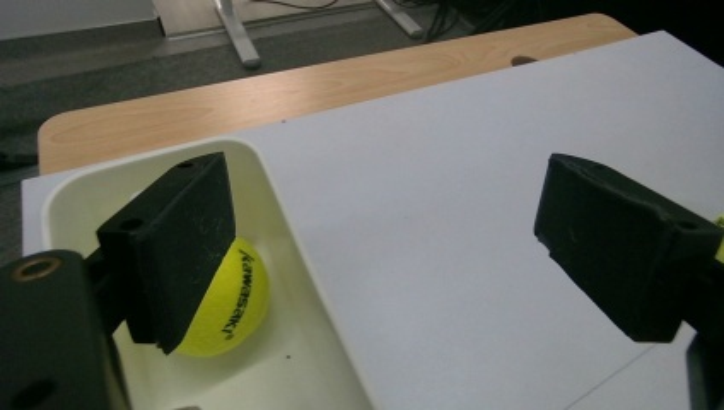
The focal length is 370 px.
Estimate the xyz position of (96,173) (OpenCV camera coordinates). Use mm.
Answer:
(-132, -16, 184)

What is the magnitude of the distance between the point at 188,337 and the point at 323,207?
14.0 cm

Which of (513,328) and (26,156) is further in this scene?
(26,156)

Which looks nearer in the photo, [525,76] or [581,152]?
[581,152]

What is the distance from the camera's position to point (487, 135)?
1.207 ft

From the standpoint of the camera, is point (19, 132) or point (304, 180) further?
point (19, 132)

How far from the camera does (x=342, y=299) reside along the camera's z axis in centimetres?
25.0

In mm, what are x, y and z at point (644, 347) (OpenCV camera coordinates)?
(197, 100, 254)

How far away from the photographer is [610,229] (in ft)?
0.243

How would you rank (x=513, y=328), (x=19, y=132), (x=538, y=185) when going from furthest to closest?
(x=19, y=132), (x=538, y=185), (x=513, y=328)

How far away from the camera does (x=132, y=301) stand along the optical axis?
0.225ft

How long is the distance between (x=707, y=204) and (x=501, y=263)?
237 mm

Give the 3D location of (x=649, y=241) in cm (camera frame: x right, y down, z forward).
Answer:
(5.2, 0.7, 6.6)

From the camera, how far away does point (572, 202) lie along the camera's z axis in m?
0.084

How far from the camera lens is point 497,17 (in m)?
1.537

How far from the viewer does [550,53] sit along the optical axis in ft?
1.724

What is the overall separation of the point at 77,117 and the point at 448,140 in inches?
13.98

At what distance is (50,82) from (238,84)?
1.352 meters

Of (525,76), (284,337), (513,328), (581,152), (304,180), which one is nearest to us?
(284,337)

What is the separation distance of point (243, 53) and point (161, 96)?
1.219 metres

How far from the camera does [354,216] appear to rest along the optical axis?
292 millimetres

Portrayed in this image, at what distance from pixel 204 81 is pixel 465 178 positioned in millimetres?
1347

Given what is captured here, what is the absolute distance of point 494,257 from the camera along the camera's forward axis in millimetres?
284
